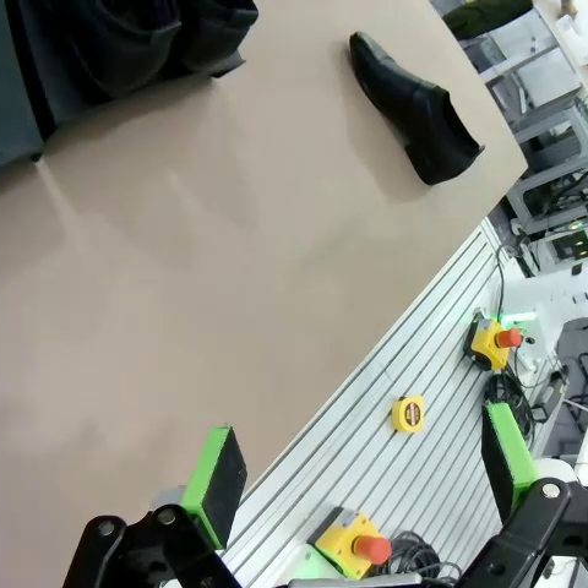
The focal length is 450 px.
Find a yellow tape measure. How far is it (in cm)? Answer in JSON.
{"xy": [409, 413], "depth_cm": 71.1}
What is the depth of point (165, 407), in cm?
35.6
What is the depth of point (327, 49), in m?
0.59
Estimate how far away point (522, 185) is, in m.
2.48
